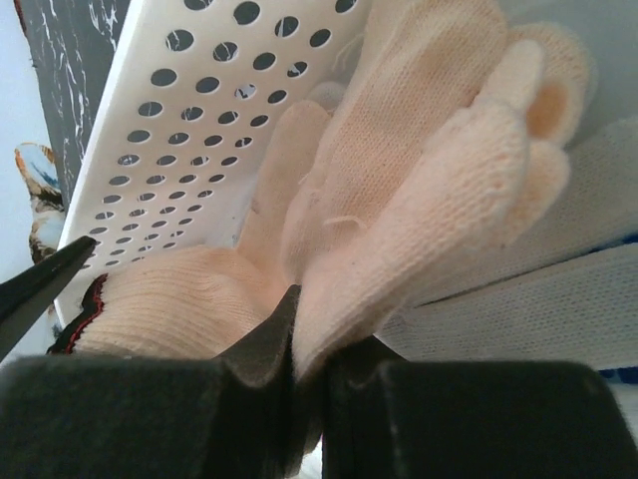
In camera coordinates, the surface at (393, 85) has a depth of 11.1 centimeters.
From the surface at (393, 85) to the surface at (568, 249) it is 7.0 centimeters.
The surface at (457, 208) has a depth from the camera of 7.6 centimeters.
